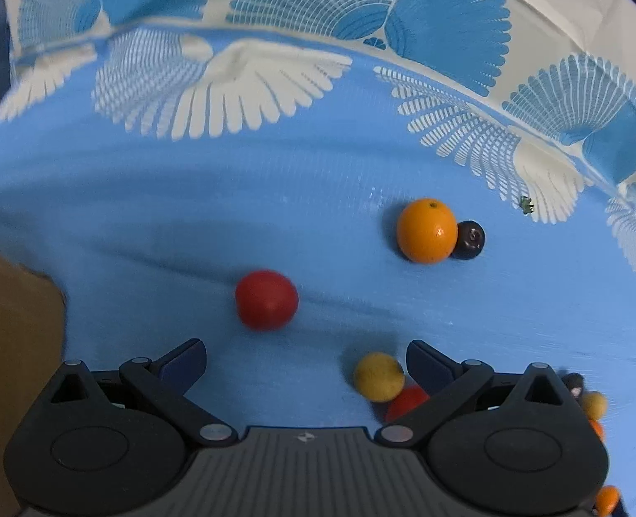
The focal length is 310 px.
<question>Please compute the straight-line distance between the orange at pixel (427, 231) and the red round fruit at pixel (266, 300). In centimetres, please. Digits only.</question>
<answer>9.6</answer>
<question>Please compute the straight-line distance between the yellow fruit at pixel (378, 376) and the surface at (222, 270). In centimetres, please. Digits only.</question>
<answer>10.2</answer>
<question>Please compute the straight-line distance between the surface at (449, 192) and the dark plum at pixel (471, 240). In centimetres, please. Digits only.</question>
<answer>5.0</answer>
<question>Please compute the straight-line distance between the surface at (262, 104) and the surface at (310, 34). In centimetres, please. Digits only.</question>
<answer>10.3</answer>
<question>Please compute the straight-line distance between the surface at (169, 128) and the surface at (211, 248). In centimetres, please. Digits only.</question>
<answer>10.6</answer>
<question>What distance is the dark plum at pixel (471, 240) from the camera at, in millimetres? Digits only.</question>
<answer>179</answer>
